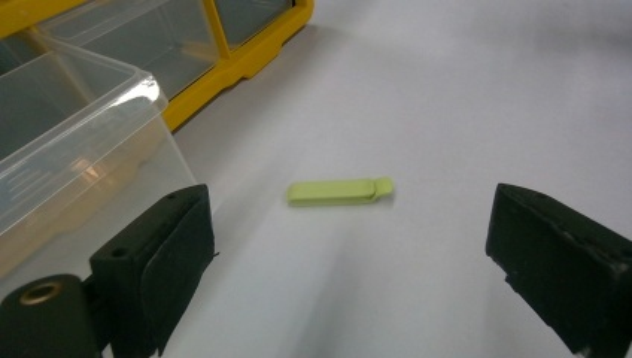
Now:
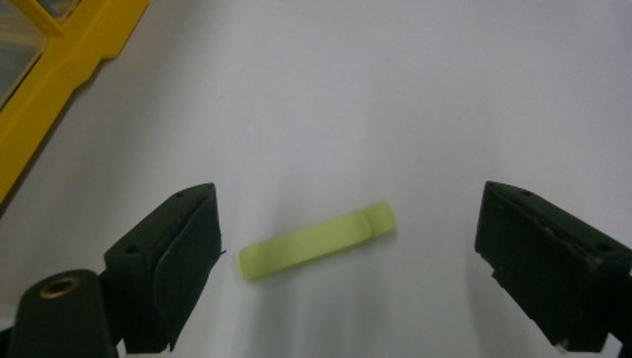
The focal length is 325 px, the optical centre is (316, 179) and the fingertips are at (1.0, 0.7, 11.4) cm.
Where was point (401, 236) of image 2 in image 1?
[396, 204]
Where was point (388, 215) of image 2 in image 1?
[388, 184]
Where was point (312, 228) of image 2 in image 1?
[337, 181]
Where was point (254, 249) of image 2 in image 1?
[299, 185]
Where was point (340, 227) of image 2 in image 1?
[355, 184]
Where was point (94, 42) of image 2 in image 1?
[243, 65]
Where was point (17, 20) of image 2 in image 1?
[210, 47]
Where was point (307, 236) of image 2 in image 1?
[333, 185]
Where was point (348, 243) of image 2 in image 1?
[356, 194]
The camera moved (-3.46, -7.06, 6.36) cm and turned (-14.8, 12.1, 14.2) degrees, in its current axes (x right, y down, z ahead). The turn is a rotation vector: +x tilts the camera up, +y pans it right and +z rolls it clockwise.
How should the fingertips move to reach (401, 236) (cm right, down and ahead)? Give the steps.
Same point in image 1: (396, 204)
Lens distortion: small
With the camera's turn undone = (396, 204) rotated by (14.8, -12.1, -14.2) degrees = (320, 108)
Parallax in y = 108 - 236 = -128 px
Pixels from centre = 108 - 179 = -71 px
Depth = (focal length × move down - pixels from centre × move ahead) / parallax = (325 × (-7.06) - (-71) × 6.36) / (-128) = (-2294.5 - (-451.56)) / (-128) = -1842.94 / (-128) = 14.4 cm
Right of the camera = (x - centre x) × depth / focal length = (401 - 316) × 14.4 / 325 = 3.8 cm
Down from the camera = (y - centre y) × depth / focal length = (236 - 179) × 14.4 / 325 = 2.5 cm
From the fingertips = (right, down, depth) - fingertips = (3.8, 2.5, 14.4) - (1.0, 0.7, 11.4) = (2.8, 1.8, 3.0) cm
If I closed now, would that point be between the fingertips? no
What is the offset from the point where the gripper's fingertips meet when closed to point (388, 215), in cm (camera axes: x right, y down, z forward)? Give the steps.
Same point in image 1: (388, 184)
Lens distortion: small
With the camera's turn undone = (388, 184) rotated by (14.8, -12.1, -14.2) degrees = (308, 90)
Parallax in y = 90 - 215 = -125 px
Pixels from centre = 90 - 179 = -89 px
Depth = (focal length × move down - pixels from centre × move ahead) / parallax = (325 × (-7.06) - (-89) × 6.36) / (-125) = (-2294.5 - (-566.04)) / (-125) = -1728.46 / (-125) = 13.8 cm
Right of the camera = (x - centre x) × depth / focal length = (388 - 316) × 13.8 / 325 = 3.1 cm
Down from the camera = (y - centre y) × depth / focal length = (215 - 179) × 13.8 / 325 = 1.5 cm
From the fingertips = (right, down, depth) - fingertips = (3.1, 1.5, 13.8) - (1.0, 0.7, 11.4) = (2.1, 0.8, 2.4) cm
If I closed now, would that point be between the fingertips? no
